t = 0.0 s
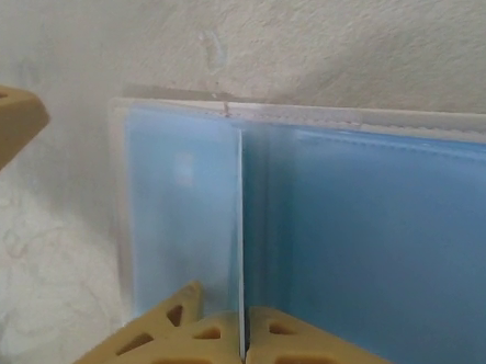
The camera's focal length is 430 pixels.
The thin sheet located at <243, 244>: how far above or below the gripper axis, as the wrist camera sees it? up by 5 mm
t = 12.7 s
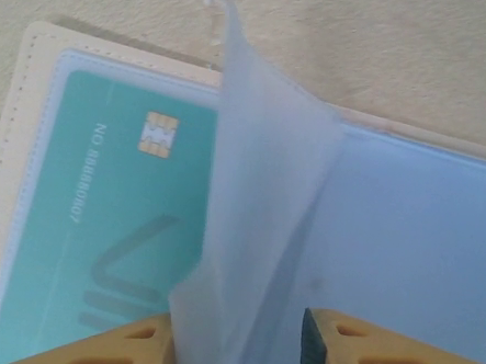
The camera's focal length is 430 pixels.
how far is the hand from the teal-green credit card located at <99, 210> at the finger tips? roughly 52 mm
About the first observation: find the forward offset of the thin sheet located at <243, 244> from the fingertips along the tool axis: roughly 25 mm
